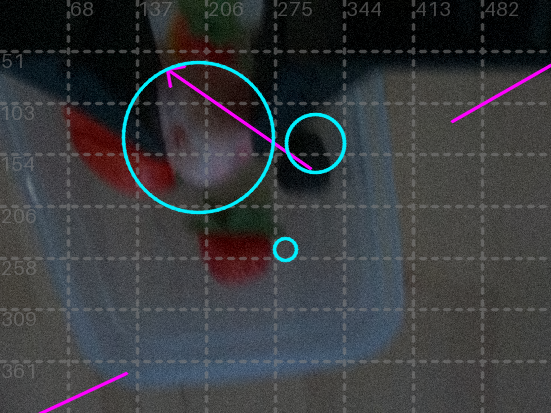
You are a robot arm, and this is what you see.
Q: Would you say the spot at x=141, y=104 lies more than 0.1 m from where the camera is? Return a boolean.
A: False
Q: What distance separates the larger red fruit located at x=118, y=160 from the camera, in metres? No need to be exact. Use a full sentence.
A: The distance between the camera and the larger red fruit located at x=118, y=160 comes out to 0.12 m.
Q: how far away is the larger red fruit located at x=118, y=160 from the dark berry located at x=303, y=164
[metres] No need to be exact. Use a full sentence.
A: Going straight from the dark berry located at x=303, y=164 to the larger red fruit located at x=118, y=160 covers 0.07 m.
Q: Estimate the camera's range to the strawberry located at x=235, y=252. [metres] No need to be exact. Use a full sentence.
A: The z-distance from the camera to the strawberry located at x=235, y=252 is 0.15 m.
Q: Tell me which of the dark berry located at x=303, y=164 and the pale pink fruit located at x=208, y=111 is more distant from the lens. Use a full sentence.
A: Between the dark berry located at x=303, y=164 and the pale pink fruit located at x=208, y=111, the greater distance from the camera belongs to the dark berry.
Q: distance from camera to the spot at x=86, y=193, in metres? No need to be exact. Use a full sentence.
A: The estimated depth of the spot at x=86, y=193 from the camera is 0.18 m.
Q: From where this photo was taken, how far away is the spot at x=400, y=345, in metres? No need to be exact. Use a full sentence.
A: The picture puts the spot at x=400, y=345 at a depth of 0.20 m.
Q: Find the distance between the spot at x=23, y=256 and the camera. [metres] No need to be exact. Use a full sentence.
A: The camera sees the spot at x=23, y=256 at a depth of 0.18 m.
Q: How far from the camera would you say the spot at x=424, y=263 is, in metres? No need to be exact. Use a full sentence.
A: Along the camera's viewing axis, the spot at x=424, y=263 is 0.19 m out.
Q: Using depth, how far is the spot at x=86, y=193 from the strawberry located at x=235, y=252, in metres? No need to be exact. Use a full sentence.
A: The actual distance between the spot at x=86, y=193 and the strawberry located at x=235, y=252 is close to 0.09 m.
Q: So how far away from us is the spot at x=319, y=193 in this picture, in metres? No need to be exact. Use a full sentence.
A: Judging by eye, the spot at x=319, y=193 is 0.18 m from the camera.
